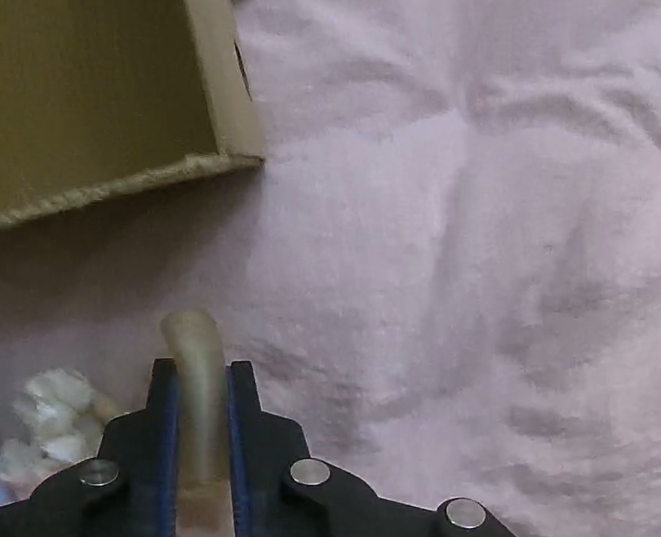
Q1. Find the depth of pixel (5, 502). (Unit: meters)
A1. 0.138 m

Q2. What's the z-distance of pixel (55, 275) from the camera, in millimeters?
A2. 167 mm

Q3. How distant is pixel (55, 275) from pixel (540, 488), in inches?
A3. 7.3 in

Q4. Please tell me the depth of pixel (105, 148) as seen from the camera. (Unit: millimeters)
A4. 181 mm

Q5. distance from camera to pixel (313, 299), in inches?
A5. 6.1 in

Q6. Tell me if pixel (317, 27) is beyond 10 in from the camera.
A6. Nope

